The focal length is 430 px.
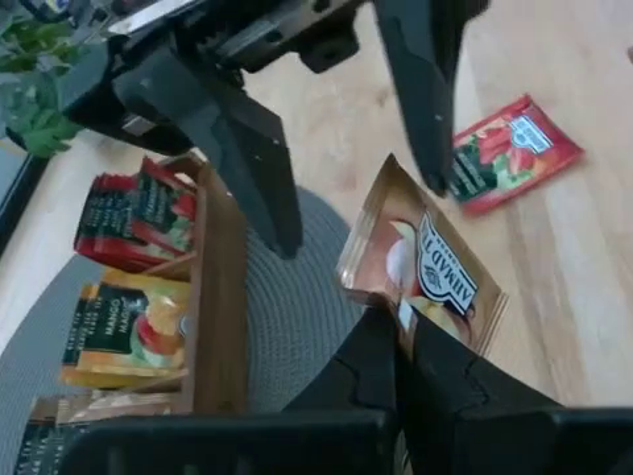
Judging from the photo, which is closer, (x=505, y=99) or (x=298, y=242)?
(x=298, y=242)

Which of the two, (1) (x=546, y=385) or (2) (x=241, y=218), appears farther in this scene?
(2) (x=241, y=218)

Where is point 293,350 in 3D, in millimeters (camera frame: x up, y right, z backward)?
(-69, -14, -264)

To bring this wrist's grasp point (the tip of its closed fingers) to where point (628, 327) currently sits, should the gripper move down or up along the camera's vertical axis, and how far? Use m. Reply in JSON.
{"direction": "down", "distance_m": 0.021}

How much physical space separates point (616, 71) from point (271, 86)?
11.70 inches

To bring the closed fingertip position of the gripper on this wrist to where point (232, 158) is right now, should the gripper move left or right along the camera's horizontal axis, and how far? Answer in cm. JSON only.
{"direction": "left", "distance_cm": 4.4}

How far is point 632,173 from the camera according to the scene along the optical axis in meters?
0.219

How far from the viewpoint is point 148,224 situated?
0.934 ft

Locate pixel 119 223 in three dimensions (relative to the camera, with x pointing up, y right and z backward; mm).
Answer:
(9, -129, -290)

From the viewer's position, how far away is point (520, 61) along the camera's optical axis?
29.6cm

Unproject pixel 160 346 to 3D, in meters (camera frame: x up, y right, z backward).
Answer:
(-0.064, -0.091, -0.257)

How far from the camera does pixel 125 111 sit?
17.5cm

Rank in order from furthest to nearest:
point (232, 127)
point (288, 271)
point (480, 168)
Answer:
point (288, 271), point (480, 168), point (232, 127)

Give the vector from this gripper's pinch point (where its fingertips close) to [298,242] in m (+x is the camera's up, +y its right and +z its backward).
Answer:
(0.019, -0.024, -0.033)

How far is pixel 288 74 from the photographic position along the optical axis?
16.90 inches

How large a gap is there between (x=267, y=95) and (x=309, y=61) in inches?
10.12

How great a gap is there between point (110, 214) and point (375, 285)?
25.0 cm

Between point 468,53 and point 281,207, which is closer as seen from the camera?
point 281,207

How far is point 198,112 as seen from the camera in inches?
5.60

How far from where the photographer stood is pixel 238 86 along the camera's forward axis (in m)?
0.163

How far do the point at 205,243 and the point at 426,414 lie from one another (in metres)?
0.232

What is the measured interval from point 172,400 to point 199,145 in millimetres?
152

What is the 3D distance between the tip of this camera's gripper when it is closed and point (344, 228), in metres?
0.187

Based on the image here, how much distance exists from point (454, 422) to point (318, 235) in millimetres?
245

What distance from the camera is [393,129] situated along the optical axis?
321 mm

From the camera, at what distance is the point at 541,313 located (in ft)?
0.676

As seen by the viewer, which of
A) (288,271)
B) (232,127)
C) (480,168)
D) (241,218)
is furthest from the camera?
(241,218)
